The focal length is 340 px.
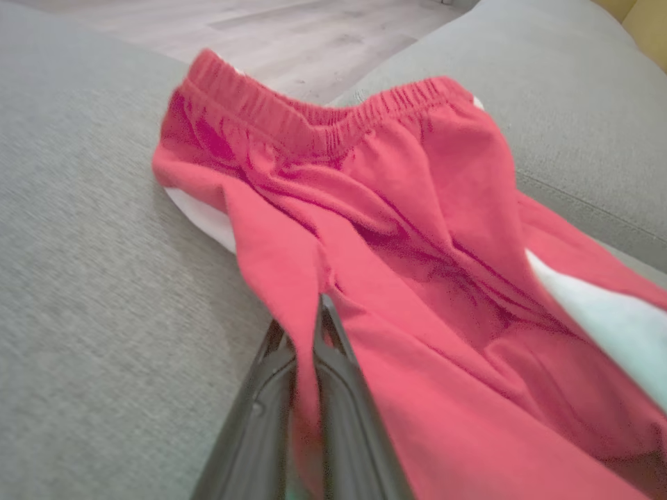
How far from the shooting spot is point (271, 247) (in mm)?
103

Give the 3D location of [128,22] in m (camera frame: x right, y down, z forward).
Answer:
(-0.792, -0.886, 1.304)

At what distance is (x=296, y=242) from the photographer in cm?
10.7

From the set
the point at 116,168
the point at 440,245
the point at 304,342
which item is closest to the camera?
the point at 304,342

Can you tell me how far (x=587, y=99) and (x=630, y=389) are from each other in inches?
19.36

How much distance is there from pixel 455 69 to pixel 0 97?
46.0cm

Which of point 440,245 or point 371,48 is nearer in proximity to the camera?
point 440,245

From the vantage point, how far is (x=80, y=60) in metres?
0.235

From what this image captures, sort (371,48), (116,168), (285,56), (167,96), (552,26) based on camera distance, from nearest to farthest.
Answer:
(116,168), (167,96), (552,26), (285,56), (371,48)

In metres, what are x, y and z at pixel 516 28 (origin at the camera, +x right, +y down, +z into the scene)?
(0.350, -0.425, 0.711)

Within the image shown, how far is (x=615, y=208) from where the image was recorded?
35.4 centimetres

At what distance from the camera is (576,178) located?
0.364m

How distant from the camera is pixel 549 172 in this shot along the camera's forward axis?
366 millimetres

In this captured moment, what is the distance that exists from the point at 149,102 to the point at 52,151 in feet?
0.248

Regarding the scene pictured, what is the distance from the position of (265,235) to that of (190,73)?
83 mm

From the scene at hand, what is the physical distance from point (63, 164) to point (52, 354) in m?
0.100

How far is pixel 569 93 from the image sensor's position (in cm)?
46.5

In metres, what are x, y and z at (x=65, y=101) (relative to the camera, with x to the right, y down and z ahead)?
(-0.155, -0.087, 0.188)

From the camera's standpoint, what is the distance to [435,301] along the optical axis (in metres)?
0.127

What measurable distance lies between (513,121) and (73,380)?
1.449ft

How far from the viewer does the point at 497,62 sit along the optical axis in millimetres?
499

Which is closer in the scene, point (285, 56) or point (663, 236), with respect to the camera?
point (663, 236)
